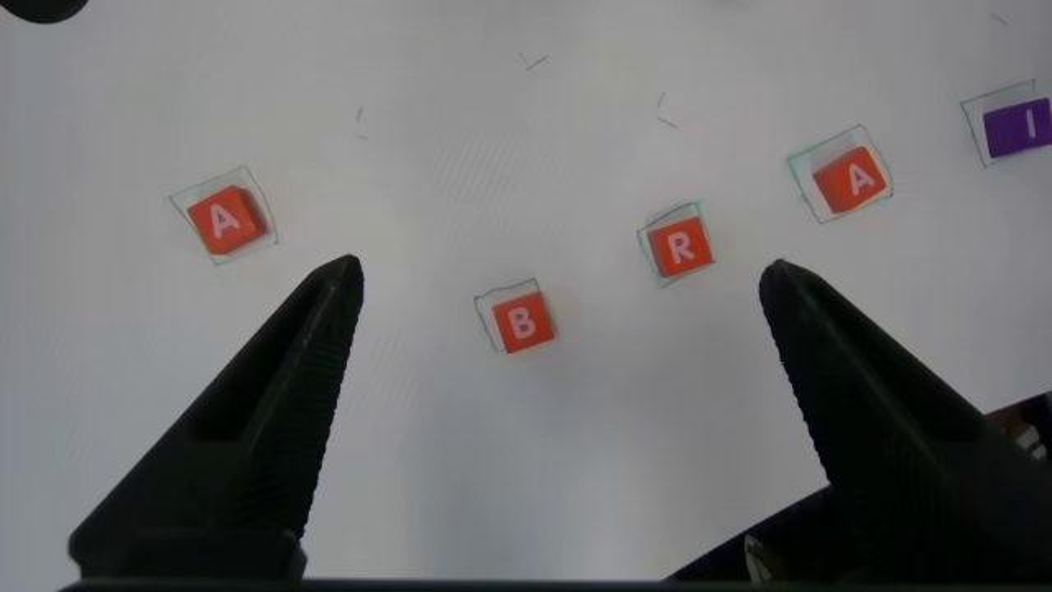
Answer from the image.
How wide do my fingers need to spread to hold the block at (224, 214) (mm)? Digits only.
34

